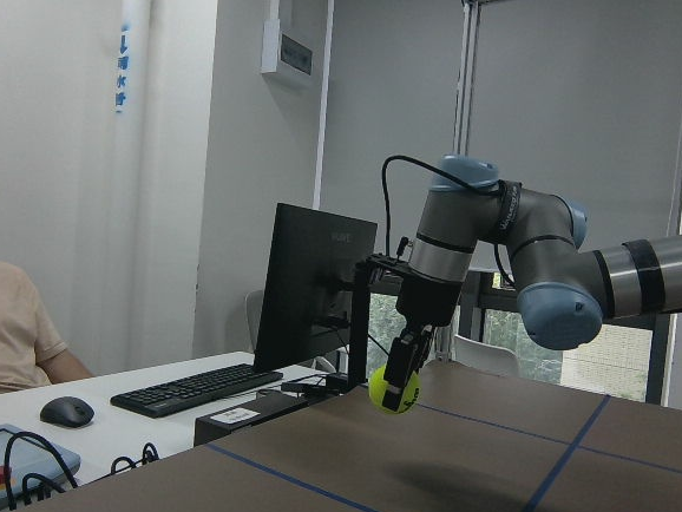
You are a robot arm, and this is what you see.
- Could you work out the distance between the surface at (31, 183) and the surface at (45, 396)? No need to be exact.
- 129 cm
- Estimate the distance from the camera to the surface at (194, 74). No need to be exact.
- 227 cm
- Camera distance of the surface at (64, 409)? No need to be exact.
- 103 cm
